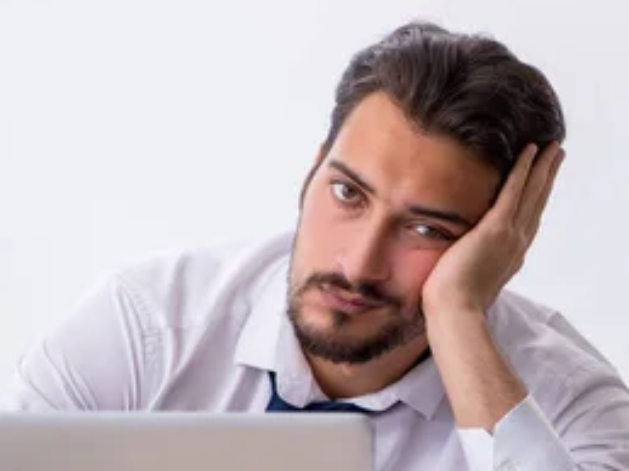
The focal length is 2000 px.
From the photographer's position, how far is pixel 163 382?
1987 millimetres

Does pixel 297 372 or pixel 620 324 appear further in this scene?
pixel 620 324

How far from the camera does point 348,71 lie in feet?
6.68

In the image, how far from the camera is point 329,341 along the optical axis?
1886 mm

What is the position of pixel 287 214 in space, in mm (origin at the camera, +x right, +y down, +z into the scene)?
(-73, -57, 5522)

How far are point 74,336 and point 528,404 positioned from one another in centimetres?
48

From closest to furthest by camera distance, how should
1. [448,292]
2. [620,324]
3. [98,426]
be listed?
1. [98,426]
2. [448,292]
3. [620,324]

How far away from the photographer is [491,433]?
5.70 ft

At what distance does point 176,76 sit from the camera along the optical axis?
5550mm

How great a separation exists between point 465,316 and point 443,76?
25cm

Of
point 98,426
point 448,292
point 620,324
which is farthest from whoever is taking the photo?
point 620,324

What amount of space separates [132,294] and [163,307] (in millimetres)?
34

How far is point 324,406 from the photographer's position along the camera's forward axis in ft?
6.46

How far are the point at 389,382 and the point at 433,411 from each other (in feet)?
0.17

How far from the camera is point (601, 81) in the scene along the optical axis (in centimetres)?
547

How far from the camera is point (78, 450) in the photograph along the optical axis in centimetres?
128

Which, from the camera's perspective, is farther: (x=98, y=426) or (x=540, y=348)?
(x=540, y=348)

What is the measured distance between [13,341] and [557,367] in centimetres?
372

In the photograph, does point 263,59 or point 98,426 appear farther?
point 263,59

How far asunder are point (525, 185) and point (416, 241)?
0.15 m

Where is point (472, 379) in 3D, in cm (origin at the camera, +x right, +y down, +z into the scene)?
(14, 13, 178)

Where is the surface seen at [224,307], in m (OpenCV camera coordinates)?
(-0.09, 0.07, 2.02)

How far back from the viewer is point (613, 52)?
5.48 metres
